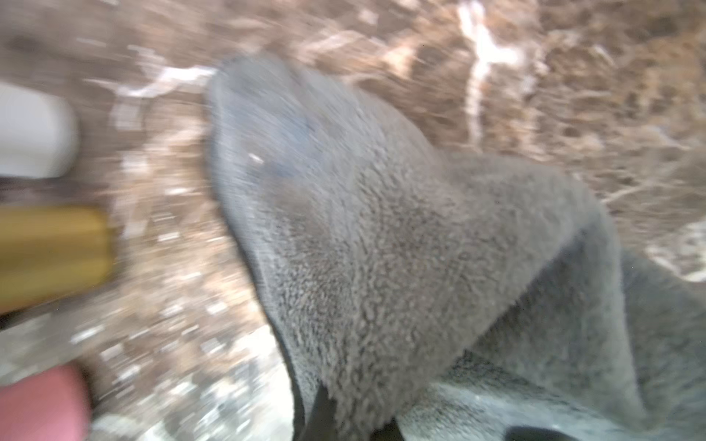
- From where this photo was taken, how far away is point 384,416? Use centimetres. Roughly is fine. Leave out the unit.
= 7
- Point 141,154 and point 174,157: distance? Use centimetres. Roughly is fine. Leave out the unit.
= 3
- In three-dimensional space, how far apart are point 172,164 and point 334,402? Use centimetres. Roughly is fine. Leave out the unit.
= 19
- So how far is point 384,416 from point 293,27? Use centimetres. Roughly is fine. Leave out the unit.
= 18
